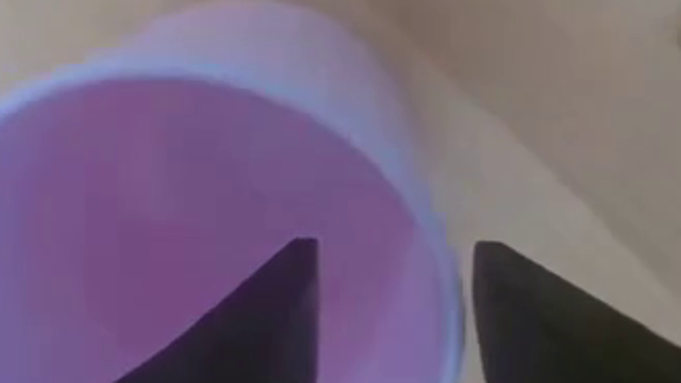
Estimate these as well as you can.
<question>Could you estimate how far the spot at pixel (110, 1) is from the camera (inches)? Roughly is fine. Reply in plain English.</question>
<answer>The spot at pixel (110, 1) is at a depth of 7 in.</answer>
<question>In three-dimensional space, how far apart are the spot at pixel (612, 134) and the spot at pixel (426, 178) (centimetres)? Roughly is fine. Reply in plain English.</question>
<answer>The spot at pixel (612, 134) and the spot at pixel (426, 178) sit about 5 cm from each other.</answer>
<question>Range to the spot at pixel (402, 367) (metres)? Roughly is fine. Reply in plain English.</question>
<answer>Measured from the camera, the spot at pixel (402, 367) is 0.12 m away.</answer>
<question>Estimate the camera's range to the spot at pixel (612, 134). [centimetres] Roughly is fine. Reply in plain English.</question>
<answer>The spot at pixel (612, 134) is at a depth of 18 cm.</answer>
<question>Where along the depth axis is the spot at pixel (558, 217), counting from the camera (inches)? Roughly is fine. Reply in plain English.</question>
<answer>From where the picture was taken, the spot at pixel (558, 217) is about 8 in away.</answer>
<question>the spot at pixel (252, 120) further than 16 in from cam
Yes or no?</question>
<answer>no</answer>
